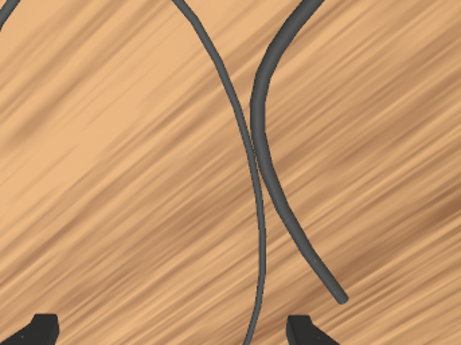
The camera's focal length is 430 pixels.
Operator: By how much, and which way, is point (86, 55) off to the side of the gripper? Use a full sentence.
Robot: The lateral offset of point (86, 55) from the gripper fingertips is 3.1 centimeters left.
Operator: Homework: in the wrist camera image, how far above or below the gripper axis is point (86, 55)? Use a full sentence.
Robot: In end-effector coordinates, the vertical delta from the gripper's pointing axis to point (86, 55) is 9.0 centimeters up.
